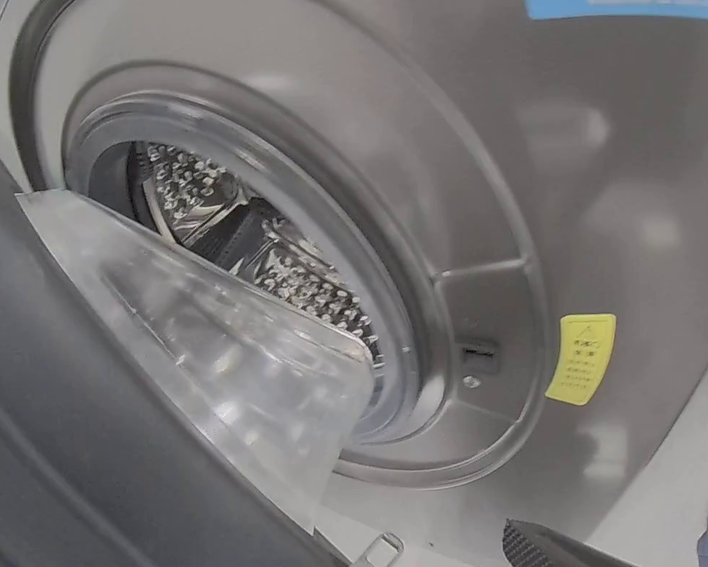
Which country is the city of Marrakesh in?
Marrakesh is in Morocco.
Find the distance between point (489, 251) and the camera. (Unit: inches)
about 5.4 inches
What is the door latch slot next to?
The latch slot is next to the round drum opening, on its right side.
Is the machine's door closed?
No, it's open.
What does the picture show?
It shows a close, tilted view of a grey front-loading washing machine with its door open and its metal drum visible.
